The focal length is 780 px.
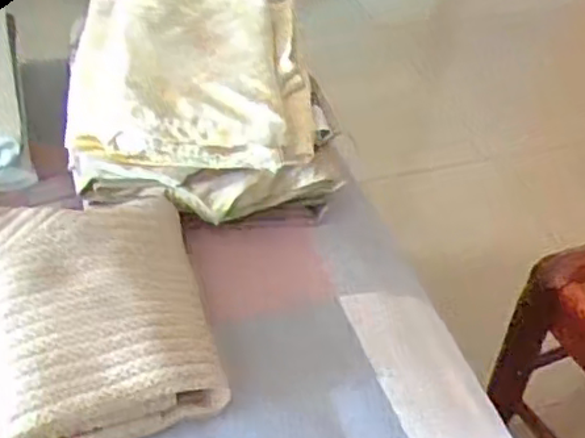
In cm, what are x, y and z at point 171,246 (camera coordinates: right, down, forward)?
(-10.4, 2.4, 66.5)

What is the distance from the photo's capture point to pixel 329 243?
75.3 cm

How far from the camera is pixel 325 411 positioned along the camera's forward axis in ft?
2.007

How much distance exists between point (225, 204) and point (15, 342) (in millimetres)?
229

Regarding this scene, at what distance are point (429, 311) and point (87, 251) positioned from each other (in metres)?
0.306

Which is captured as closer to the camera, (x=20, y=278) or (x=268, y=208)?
(x=20, y=278)

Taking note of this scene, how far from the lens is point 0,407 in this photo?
529 mm

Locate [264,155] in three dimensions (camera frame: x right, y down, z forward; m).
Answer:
(-0.024, -0.055, 0.678)

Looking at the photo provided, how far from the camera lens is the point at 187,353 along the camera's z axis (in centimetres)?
57.4

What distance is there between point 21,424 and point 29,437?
0.013 m

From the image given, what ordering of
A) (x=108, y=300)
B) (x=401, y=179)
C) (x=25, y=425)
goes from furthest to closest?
(x=401, y=179)
(x=108, y=300)
(x=25, y=425)

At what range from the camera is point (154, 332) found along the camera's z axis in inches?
22.83

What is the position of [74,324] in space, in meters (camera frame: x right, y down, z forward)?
(-0.162, 0.078, 0.572)

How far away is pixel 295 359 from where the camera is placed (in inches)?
24.96

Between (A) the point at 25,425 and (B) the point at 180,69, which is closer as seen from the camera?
(A) the point at 25,425

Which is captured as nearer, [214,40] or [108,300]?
[108,300]

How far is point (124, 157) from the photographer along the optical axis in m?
0.691

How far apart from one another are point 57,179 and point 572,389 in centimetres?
83.5

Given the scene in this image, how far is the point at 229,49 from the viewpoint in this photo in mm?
762

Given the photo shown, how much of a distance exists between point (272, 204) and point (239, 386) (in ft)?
0.629

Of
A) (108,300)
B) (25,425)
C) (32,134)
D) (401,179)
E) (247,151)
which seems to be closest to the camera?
(25,425)

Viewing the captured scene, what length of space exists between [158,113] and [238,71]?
0.101 m

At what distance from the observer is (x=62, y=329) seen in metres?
0.569
